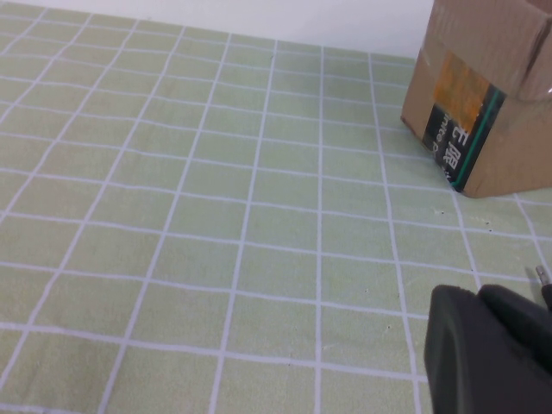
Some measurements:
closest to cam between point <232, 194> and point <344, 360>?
Point <344, 360>
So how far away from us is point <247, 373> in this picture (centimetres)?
~25.4 cm
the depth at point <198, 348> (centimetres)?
~26.1 cm
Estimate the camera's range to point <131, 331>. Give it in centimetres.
~26.4 cm
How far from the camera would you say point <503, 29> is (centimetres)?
~30.5 cm
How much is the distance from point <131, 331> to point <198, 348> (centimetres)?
~3.5 cm
